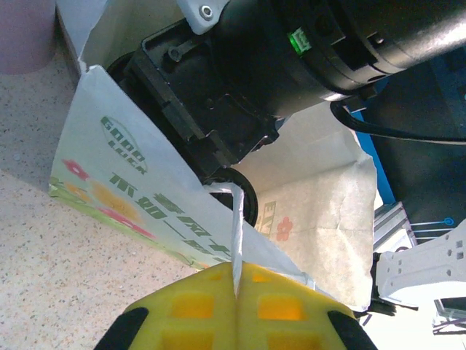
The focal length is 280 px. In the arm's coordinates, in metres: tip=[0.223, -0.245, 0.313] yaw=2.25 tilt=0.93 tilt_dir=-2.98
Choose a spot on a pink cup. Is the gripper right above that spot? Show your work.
Pink cup: at (26, 20)
Spot straight below the gripper: (100, 265)
Gap right in the picture ≈ -0.110 m
Gap up in the picture ≈ 0.230 m
Picture right, in the arm's axes = (cos(yaw), sin(yaw)) = (cos(2.25), sin(2.25)) = (-0.628, 0.778)
Picture up, in the arm's axes = (-sin(yaw), cos(yaw)) = (-0.778, -0.628)
Move = gap right × picture right + gap up × picture up = -0.110 × (-0.628, 0.778) + 0.230 × (-0.778, -0.628) = (-0.110, -0.230) m
Goal = tip + move = (0.223, -0.245) + (-0.110, -0.230) = (0.113, -0.475) m
Length of the move = √((-0.110)² + (-0.230)²) = 0.255 m
Lined up (within 0.02 m)? 0.255 ≥ 0.02, so no
